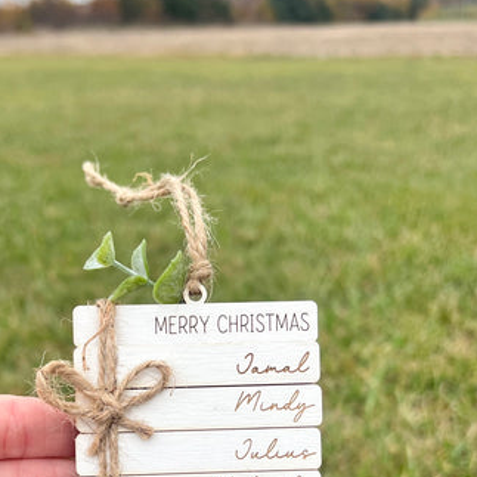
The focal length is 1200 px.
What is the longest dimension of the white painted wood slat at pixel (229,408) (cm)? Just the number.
7.2

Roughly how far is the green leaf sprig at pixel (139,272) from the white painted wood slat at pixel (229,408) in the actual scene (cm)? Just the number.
4.8

